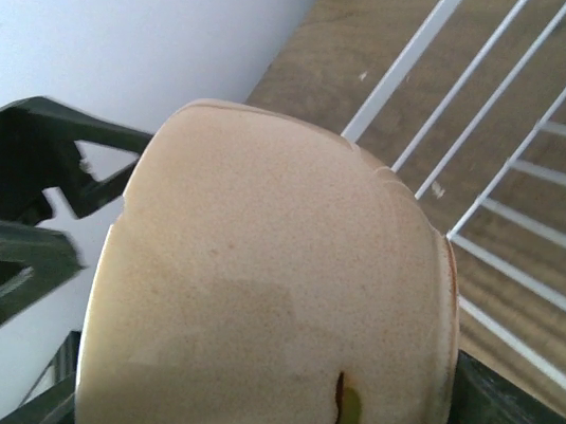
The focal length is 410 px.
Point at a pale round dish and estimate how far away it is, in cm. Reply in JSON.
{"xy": [271, 331], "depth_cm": 7.0}
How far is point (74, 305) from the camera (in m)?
0.717
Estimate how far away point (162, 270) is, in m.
0.070
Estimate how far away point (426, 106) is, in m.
0.352
